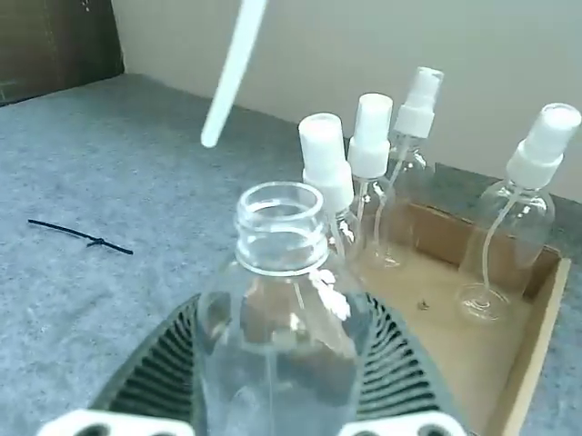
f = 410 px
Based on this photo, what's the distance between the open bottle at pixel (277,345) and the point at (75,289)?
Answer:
25.0 cm
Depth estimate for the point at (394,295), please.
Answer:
29.2 cm
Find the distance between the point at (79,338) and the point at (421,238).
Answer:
25.1 cm
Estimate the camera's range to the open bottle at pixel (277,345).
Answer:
9.4 cm
